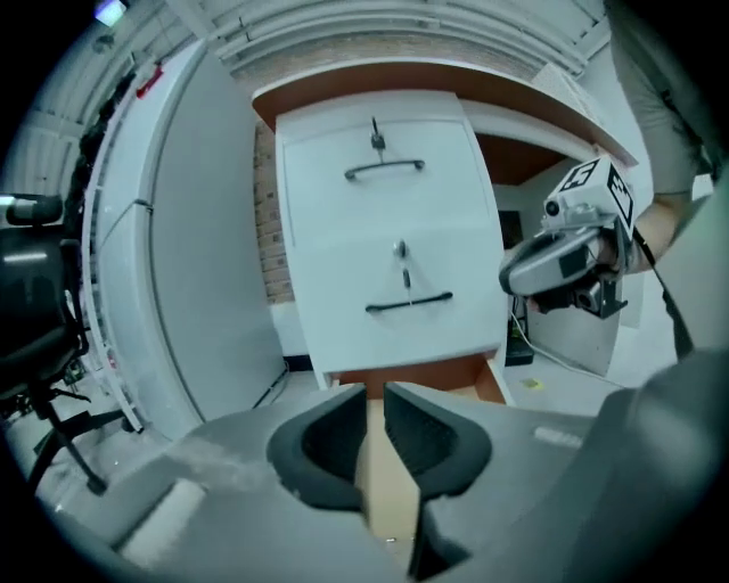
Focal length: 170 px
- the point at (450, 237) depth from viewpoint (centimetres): 21.9
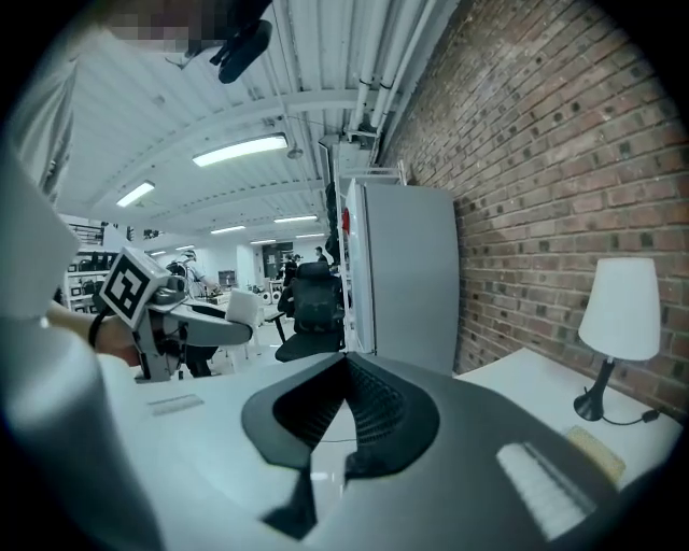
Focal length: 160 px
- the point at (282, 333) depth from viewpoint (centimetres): 141.5
